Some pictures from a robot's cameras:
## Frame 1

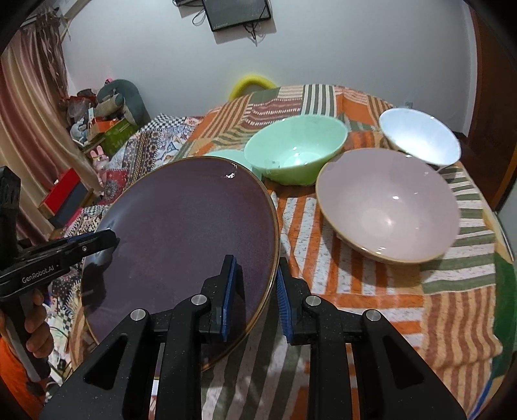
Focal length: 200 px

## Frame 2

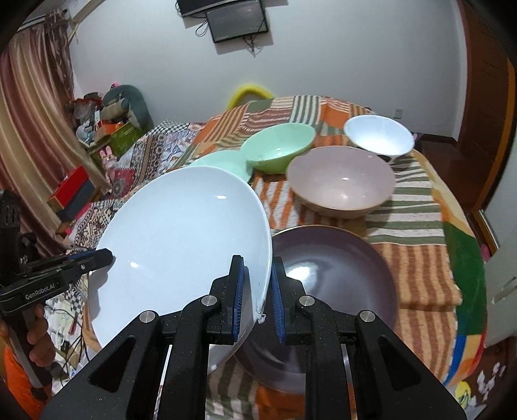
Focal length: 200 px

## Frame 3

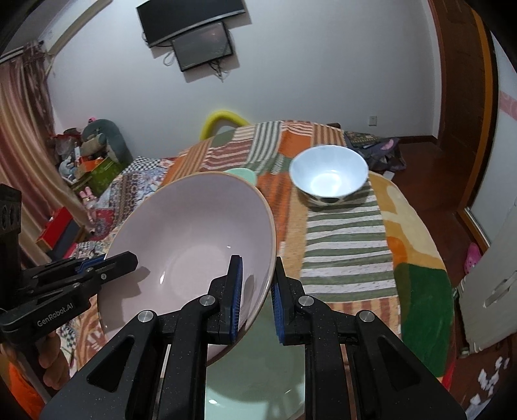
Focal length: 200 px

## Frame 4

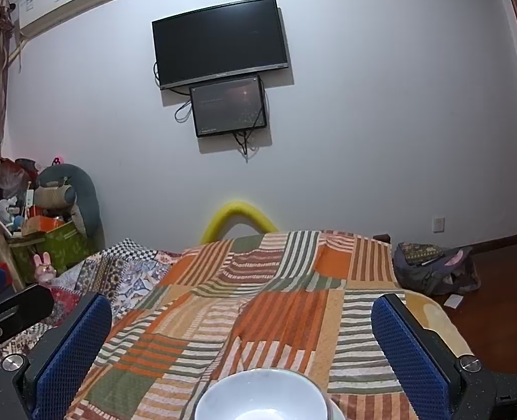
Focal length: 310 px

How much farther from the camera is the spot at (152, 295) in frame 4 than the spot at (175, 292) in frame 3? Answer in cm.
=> 72.8 centimetres
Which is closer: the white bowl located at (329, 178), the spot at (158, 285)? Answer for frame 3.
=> the spot at (158, 285)
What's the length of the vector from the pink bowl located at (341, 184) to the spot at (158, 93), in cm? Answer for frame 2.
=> 171.9 centimetres
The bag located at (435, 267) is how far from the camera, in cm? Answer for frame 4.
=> 140.5 centimetres
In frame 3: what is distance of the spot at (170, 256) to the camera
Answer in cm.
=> 17.2 centimetres
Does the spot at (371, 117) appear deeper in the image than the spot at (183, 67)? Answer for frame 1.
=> no
